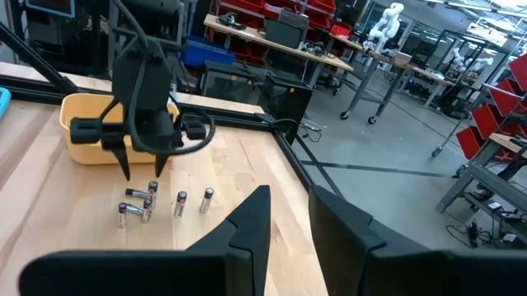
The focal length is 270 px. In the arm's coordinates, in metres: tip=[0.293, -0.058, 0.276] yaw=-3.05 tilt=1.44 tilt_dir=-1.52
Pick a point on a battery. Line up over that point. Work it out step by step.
Battery: at (209, 191)
Where the gripper would land: below the picture
Offset right in the picture ≈ -0.042 m
Offset up in the picture ≈ 0.266 m
Picture right, in the arm's axes = (cos(yaw), sin(yaw)) = (cos(-3.05), sin(-3.05)) = (-0.996, -0.091)
Picture up, in the arm's axes = (-sin(yaw), cos(yaw)) = (0.091, -0.996)
Move = offset right × picture right + offset up × picture up = -0.042 × (-0.996, -0.091) + 0.266 × (0.091, -0.996) = (0.066, -0.261) m
Goal = tip + move = (0.293, -0.058) + (0.066, -0.261) = (0.359, -0.319) m
Length of the move = √(0.066² + (-0.261)²) = 0.269 m
Already lined up (within 0.02 m)? 0.269 ≥ 0.02, so no
